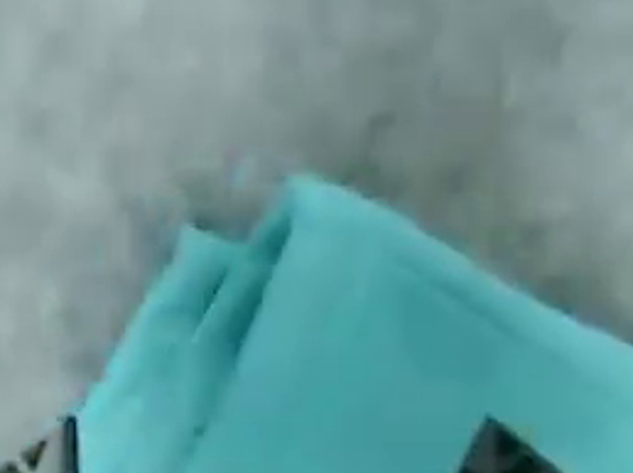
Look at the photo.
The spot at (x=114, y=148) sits 0.193m from the camera.
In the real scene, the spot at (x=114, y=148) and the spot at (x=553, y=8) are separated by 0.082m, point to point.
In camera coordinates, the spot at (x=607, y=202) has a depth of 0.211m.
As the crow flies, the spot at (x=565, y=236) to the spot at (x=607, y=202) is 0.010m.
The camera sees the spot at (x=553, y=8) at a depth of 0.208m.
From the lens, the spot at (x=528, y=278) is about 0.208m away.
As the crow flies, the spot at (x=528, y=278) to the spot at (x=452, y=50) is 0.043m.
